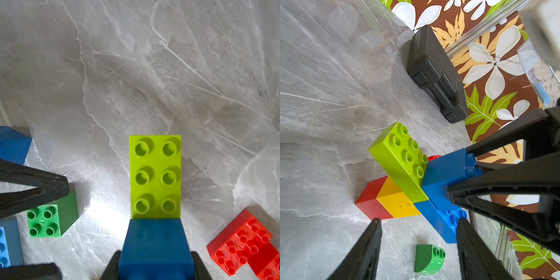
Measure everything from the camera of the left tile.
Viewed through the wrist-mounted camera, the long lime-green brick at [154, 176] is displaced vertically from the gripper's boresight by 1 inch up.
